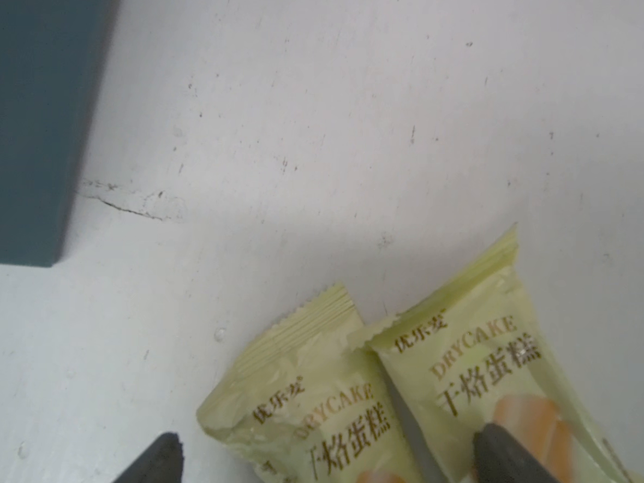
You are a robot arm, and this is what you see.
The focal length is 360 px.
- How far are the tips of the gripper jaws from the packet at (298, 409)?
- That's about 0.01 m.
